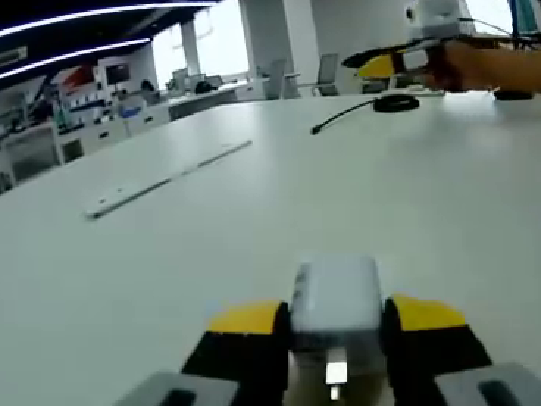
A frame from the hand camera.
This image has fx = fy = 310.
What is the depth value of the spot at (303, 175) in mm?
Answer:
The camera is 338 mm from the spot at (303, 175).
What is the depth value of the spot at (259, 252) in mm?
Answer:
The camera is 222 mm from the spot at (259, 252).
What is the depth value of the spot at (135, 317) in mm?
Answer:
The camera is 178 mm from the spot at (135, 317).
